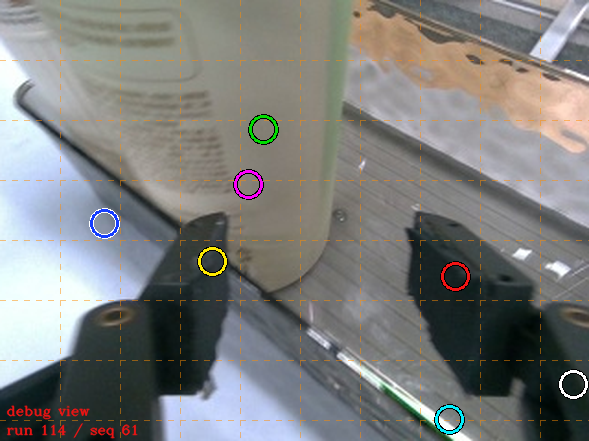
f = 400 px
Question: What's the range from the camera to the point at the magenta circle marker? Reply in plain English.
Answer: Along the camera's viewing axis, the point at the magenta circle marker is 11.6cm out.

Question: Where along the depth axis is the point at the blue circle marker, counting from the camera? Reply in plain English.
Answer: Seen from the camera, the point at the blue circle marker lies at a depth of 22.7cm.

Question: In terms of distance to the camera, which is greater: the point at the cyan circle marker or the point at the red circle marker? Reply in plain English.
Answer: When the point at the cyan circle marker and the point at the red circle marker are compared by camera distance, the farther is the point at the cyan circle marker.

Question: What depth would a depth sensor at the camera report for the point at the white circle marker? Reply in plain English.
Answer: Relative to the camera, the point at the white circle marker sits at a depth of 5.4cm.

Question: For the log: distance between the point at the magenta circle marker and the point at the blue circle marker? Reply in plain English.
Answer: A straight line from the point at the magenta circle marker to the point at the blue circle marker would be 14.7cm long.

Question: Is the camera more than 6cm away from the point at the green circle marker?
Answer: yes

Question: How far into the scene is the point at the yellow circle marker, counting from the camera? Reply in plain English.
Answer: The range from the camera to the point at the yellow circle marker is 8.1cm.

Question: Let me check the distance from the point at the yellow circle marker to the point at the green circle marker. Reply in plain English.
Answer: The Euclidean distance from the point at the yellow circle marker to the point at the green circle marker measures 3.8cm.

